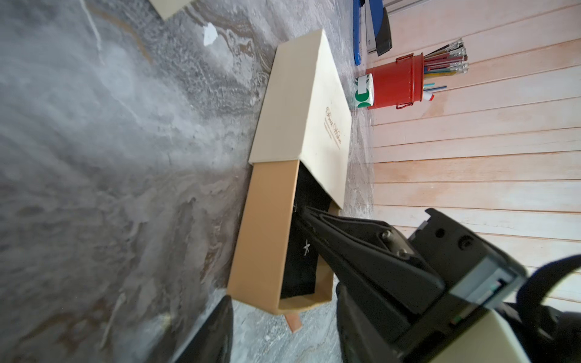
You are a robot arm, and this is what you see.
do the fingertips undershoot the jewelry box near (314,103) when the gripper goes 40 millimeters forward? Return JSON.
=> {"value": true}
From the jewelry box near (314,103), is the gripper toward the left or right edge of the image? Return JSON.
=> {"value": "left"}
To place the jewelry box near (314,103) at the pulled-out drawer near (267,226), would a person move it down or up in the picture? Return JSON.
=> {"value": "down"}
